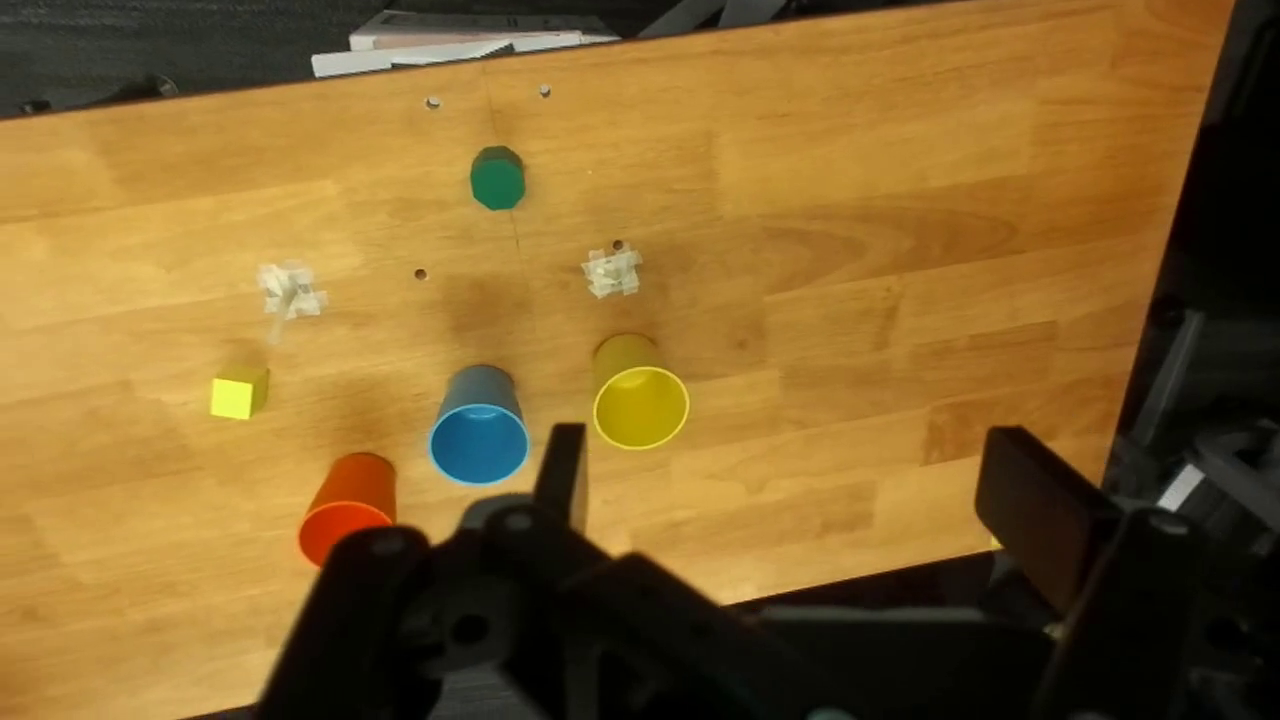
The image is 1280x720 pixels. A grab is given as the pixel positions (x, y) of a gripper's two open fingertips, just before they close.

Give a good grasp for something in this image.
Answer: [[206, 379], [279, 389]]

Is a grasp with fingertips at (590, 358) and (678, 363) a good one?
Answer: No

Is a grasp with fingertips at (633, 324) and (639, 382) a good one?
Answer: Yes

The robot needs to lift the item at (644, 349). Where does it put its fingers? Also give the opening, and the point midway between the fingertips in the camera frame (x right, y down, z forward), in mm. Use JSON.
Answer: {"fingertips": [[576, 374], [674, 338]], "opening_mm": 84, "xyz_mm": [-14, -6, 590]}

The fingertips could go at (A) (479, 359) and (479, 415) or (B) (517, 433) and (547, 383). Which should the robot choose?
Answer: A

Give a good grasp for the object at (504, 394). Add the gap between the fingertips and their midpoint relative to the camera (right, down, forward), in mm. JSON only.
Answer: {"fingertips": [[426, 389], [531, 390]], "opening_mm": 81, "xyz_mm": [-129, 21, 582]}

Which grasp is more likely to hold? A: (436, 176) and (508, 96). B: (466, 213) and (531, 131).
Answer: B

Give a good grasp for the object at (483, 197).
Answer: [[458, 172], [537, 175]]

